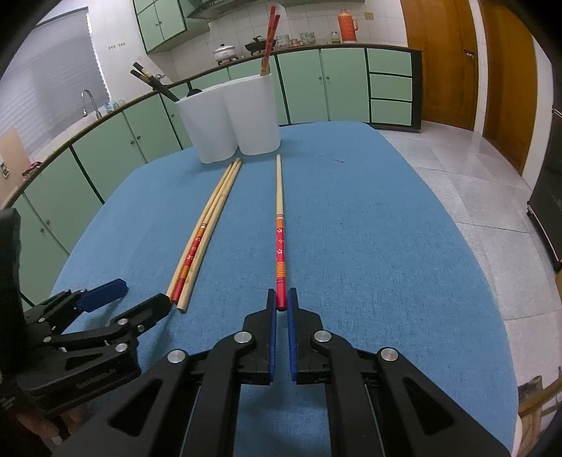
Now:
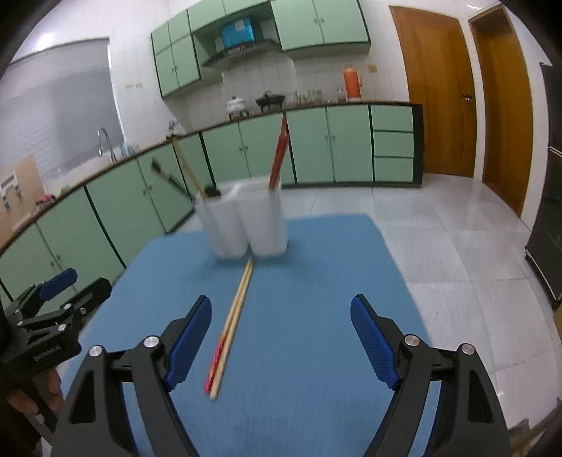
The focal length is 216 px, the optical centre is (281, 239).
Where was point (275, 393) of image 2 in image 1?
[269, 291]
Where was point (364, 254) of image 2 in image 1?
[369, 147]
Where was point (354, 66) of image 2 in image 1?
[350, 12]
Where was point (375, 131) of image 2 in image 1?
[371, 73]
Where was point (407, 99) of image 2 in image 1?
[406, 46]
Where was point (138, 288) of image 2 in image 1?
[116, 210]
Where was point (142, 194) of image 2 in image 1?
[129, 145]
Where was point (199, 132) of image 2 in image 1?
[187, 80]
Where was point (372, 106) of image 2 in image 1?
[369, 49]
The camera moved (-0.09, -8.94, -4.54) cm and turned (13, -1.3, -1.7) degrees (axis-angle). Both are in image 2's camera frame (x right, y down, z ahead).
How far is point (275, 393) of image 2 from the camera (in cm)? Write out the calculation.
In image 1: (269, 291)
Lens distortion: too large to triangulate
Depth by eye ≈ 18.1 cm
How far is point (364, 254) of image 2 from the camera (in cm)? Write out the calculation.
In image 1: (369, 147)
Lens distortion: too large to triangulate
Depth by eye ≈ 34.0 cm
